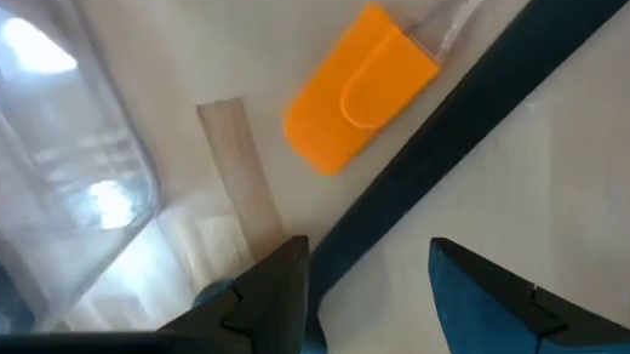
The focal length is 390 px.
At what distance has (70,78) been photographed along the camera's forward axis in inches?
7.03

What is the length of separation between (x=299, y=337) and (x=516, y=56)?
10.5cm

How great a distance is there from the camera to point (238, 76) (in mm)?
155

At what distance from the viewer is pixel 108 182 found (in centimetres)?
20.0

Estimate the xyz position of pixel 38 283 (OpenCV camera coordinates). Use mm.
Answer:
(-176, 68, 255)

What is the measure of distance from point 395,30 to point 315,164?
0.188 ft

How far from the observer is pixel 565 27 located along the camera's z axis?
11.4cm

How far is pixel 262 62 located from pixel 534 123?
0.329 feet

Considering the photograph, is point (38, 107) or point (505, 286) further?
point (38, 107)

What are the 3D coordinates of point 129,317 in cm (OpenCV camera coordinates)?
(-11.5, 8.7, 24.7)

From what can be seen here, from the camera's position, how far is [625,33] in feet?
0.37

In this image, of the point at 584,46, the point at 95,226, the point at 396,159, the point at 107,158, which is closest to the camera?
the point at 584,46

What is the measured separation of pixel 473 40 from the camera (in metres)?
0.13

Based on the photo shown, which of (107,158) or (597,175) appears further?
(107,158)

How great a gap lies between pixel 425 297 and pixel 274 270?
11.6 centimetres

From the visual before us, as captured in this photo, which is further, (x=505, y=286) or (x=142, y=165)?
(x=142, y=165)

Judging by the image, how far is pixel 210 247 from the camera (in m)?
0.20

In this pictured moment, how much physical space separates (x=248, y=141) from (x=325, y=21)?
58 mm

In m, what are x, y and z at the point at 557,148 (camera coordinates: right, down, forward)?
(0.085, -0.010, 0.132)

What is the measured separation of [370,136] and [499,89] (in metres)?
0.05

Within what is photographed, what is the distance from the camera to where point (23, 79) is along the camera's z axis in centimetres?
18.7

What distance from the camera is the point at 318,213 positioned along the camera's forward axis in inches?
6.79

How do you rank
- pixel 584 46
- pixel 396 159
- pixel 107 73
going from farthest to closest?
pixel 107 73
pixel 396 159
pixel 584 46
